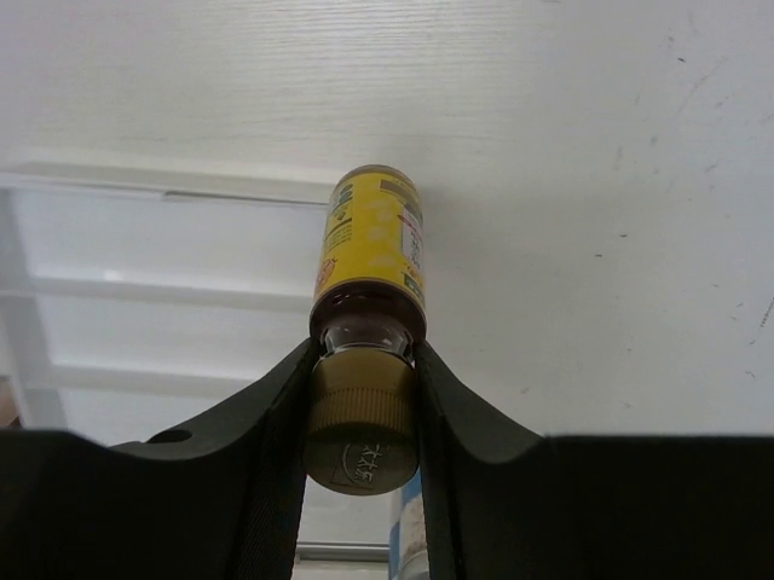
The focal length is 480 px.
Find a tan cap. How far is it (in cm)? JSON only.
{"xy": [360, 440], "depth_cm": 10.6}
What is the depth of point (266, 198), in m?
0.34
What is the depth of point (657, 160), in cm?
32.3
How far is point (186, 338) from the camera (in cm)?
38.3
